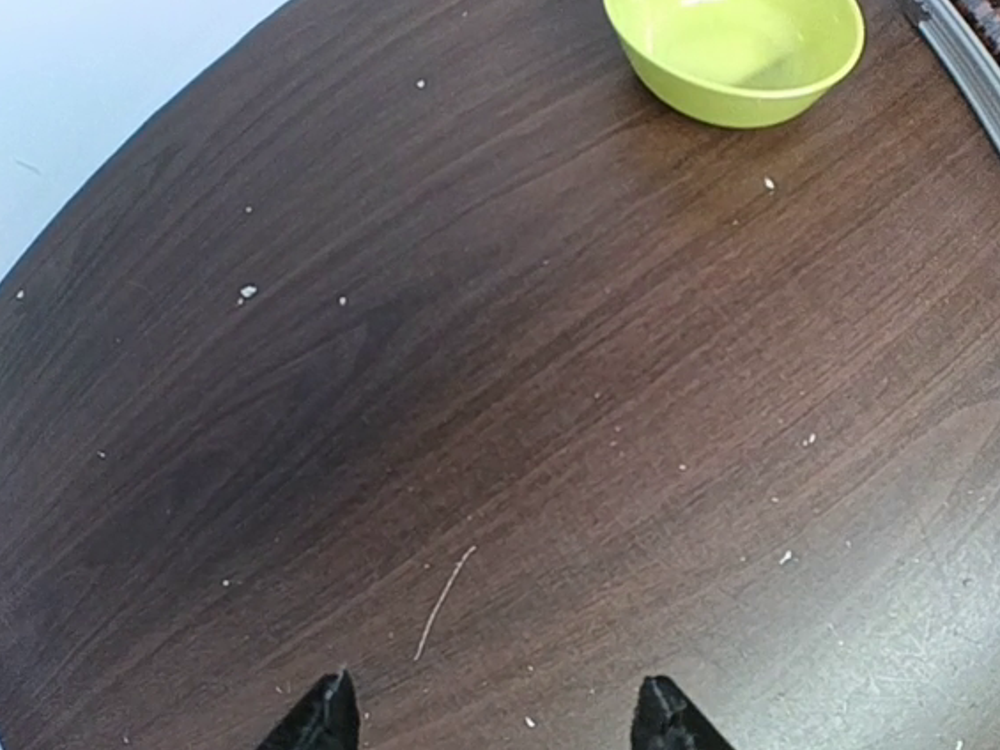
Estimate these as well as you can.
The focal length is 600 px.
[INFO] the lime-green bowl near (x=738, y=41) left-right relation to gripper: right
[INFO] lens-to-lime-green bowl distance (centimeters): 23.7
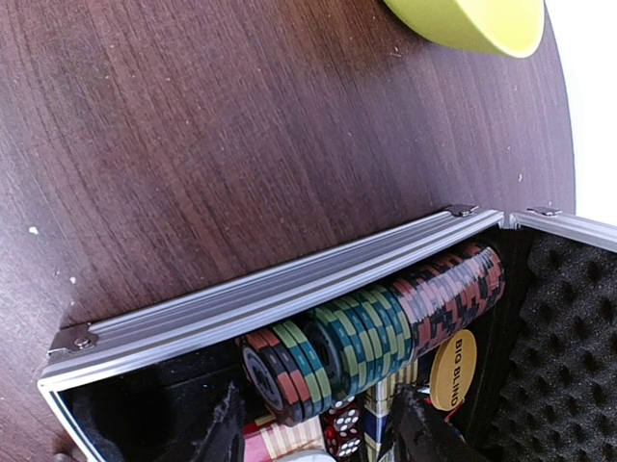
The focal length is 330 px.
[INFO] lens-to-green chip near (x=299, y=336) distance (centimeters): 10.0
